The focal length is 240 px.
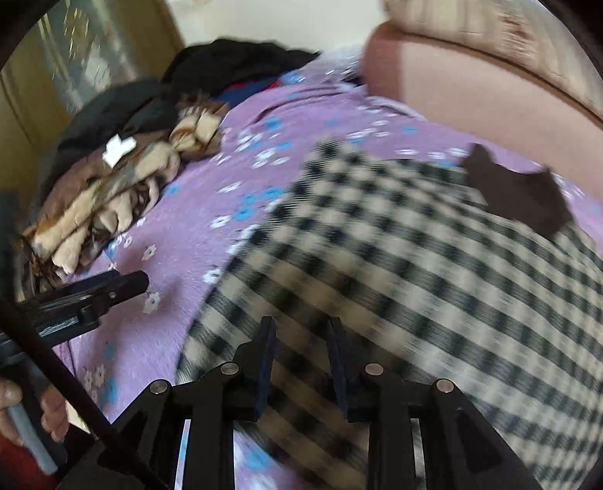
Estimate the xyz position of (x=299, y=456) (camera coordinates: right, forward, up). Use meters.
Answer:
(-0.001, 0.097, -0.121)

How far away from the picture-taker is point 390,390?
2.40 inches

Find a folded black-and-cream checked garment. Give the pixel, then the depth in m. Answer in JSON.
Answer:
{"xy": [438, 273], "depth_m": 0.138}

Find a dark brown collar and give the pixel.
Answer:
[523,196]

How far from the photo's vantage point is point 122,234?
310 mm

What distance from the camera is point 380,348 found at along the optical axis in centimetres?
12.1

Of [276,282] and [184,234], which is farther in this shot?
[184,234]

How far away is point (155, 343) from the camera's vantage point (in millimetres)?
184

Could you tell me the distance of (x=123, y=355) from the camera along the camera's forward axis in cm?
17.8

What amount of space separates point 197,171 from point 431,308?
0.380 meters

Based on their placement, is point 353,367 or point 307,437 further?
point 307,437

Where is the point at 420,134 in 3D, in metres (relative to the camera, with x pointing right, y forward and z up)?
(0.192, 0.322, 0.182)

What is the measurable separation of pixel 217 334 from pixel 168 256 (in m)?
0.155

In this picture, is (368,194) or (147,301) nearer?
(368,194)

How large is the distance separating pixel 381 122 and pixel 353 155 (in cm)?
21.9

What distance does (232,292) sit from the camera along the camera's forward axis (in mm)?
160

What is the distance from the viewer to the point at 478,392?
92 mm

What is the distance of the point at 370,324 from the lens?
0.130 metres

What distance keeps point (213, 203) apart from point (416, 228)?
0.242 metres
